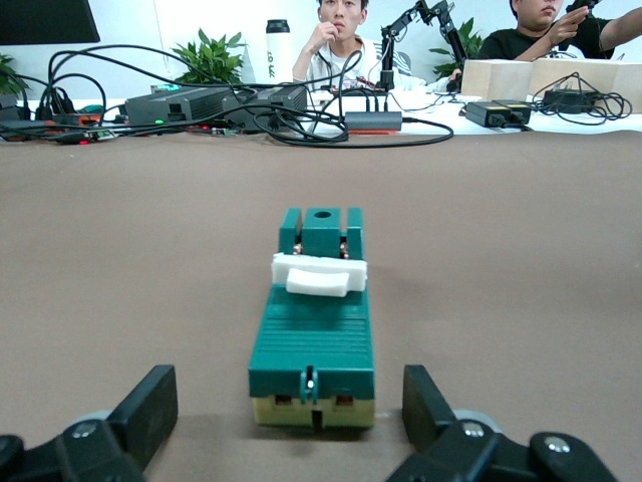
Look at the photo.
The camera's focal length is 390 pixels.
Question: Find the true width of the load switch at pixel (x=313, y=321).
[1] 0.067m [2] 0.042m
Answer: 2

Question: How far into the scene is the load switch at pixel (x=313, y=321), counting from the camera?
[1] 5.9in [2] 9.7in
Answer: 1

